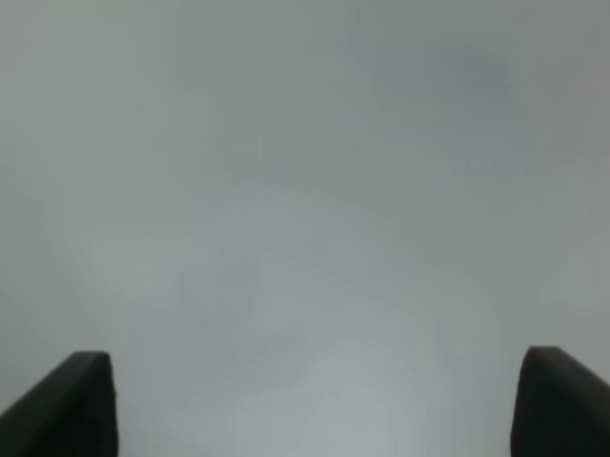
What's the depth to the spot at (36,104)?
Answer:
Depth: 224 mm.
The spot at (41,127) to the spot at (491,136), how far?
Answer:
Somewhere around 133 mm.
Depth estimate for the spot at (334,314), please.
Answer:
Roughly 244 mm.
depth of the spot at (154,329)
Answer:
Looks like 243 mm.
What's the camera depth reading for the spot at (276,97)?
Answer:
Depth: 227 mm.
